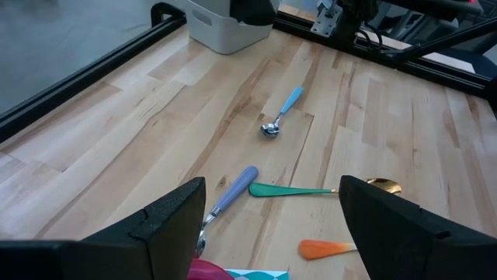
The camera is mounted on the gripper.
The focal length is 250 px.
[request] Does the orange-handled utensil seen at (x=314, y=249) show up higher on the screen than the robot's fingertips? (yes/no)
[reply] No
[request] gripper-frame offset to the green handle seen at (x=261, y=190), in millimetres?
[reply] 3 mm to the right; 115 mm down; 192 mm forward
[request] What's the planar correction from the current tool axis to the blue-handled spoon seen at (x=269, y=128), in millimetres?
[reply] 19 mm to the right; 58 mm down
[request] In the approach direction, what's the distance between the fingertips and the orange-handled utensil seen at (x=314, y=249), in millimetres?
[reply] About 132 mm
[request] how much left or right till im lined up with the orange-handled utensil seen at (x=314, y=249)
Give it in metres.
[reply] 0.063 m to the right
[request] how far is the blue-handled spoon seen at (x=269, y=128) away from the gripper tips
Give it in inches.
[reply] About 11.3 in
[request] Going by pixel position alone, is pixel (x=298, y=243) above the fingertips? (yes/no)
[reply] No
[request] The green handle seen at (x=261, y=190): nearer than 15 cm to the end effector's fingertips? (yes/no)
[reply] No
